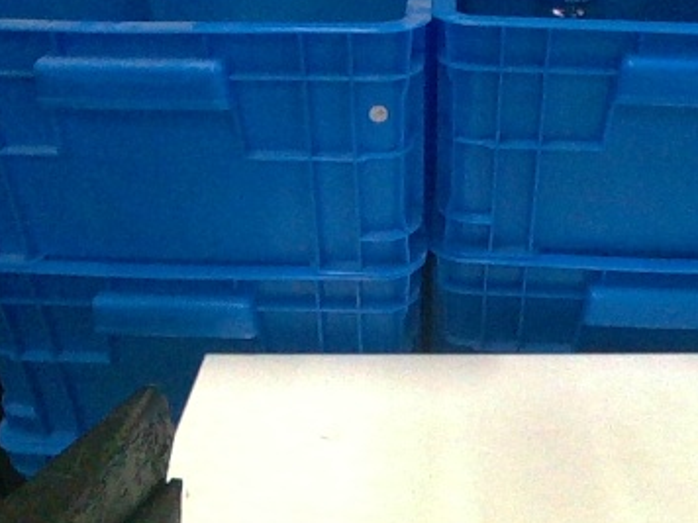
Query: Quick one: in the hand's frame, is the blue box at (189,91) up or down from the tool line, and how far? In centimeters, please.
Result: 7.5 down
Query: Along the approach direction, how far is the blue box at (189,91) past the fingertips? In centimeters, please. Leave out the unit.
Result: 32.5
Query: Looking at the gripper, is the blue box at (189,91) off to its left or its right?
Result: left
